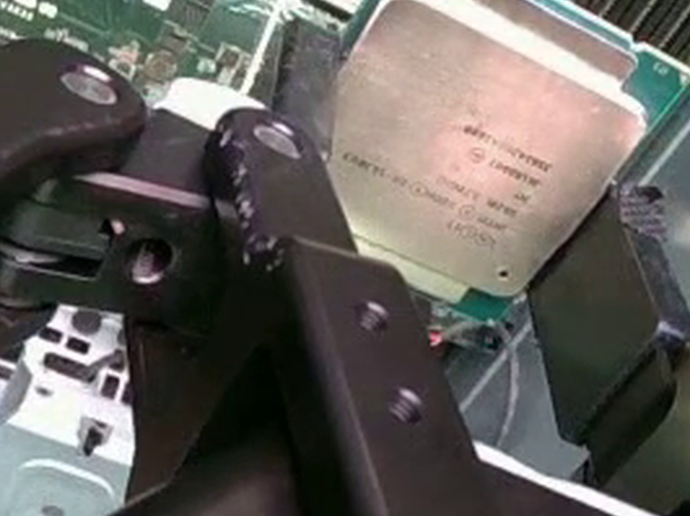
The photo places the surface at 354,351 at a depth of 8.2 centimeters.
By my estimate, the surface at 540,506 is 8.9 centimeters from the camera.
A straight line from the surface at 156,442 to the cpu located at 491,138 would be 6.5 centimeters long.
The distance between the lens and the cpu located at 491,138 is 14.2 centimeters.
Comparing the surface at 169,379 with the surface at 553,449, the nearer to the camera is the surface at 169,379.
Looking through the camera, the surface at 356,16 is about 14.0 centimeters away.
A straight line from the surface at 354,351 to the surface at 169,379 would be 3.2 centimeters long.
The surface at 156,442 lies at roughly 10.5 centimeters from the camera.
